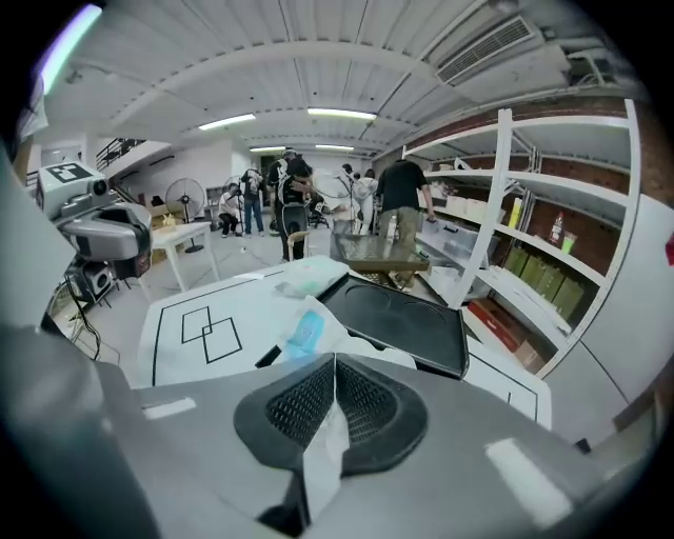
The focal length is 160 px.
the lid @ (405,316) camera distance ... 0.25 m
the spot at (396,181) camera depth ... 1.52 m
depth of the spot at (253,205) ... 3.27 m
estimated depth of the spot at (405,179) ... 1.48 m
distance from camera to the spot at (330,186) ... 1.42 m
